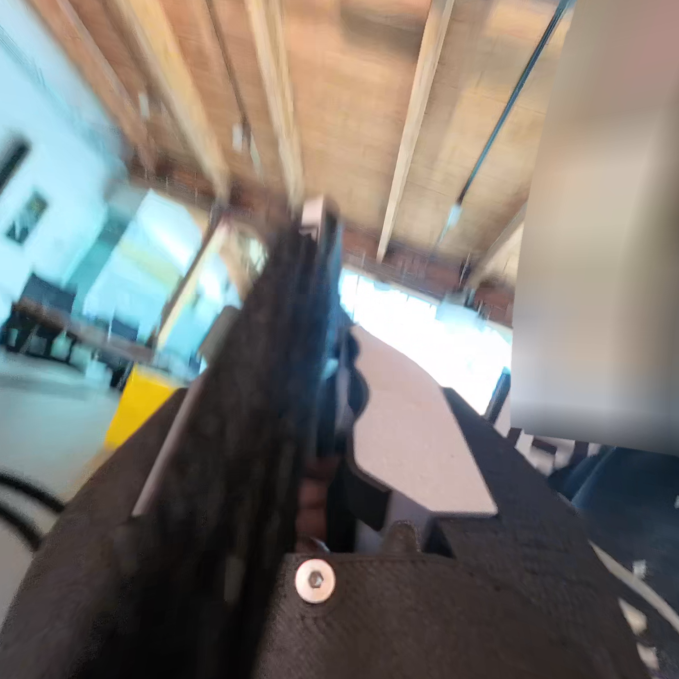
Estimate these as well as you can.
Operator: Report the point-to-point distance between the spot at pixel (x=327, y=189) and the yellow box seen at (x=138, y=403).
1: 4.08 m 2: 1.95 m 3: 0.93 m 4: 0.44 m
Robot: 1
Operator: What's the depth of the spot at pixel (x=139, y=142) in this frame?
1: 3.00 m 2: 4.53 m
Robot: 2
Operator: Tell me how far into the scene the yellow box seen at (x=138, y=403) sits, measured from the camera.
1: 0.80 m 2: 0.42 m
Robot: 2
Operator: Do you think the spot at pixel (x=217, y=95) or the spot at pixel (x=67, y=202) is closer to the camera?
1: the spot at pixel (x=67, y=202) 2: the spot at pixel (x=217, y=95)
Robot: 2
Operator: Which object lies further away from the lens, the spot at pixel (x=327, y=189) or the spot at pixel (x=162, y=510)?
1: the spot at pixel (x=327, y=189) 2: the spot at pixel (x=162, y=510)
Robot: 1
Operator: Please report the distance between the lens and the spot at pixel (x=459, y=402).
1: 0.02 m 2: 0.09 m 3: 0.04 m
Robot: 2
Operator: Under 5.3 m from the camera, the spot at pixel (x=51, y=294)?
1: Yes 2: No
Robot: 1
